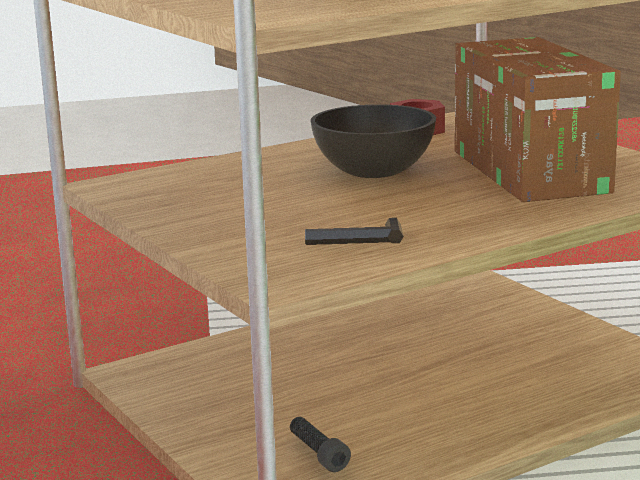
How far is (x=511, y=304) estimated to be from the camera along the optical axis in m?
0.978

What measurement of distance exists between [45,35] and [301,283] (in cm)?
27.5

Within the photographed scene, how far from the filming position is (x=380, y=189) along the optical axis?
80.6cm

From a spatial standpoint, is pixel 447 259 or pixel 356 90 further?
pixel 356 90

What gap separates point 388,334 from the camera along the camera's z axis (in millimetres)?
929

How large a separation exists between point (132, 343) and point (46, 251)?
0.248 meters

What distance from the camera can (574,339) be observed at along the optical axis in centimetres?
91.1

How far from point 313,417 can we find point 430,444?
8.4 centimetres

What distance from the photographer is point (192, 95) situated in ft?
17.108

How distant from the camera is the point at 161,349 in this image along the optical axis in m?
0.915

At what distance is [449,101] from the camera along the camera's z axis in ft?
14.760

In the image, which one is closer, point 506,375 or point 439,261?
point 439,261

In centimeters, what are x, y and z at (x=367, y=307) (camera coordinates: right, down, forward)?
(3.8, 5.4, 98.1)

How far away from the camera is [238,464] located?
0.750 meters

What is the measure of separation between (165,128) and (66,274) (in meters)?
3.871

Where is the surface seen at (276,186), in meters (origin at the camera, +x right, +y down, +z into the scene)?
(-0.029, -0.036, 0.819)

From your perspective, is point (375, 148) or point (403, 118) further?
point (403, 118)

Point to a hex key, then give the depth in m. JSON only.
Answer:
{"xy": [356, 234], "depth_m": 0.703}

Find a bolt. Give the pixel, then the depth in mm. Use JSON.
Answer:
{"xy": [321, 445], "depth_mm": 737}
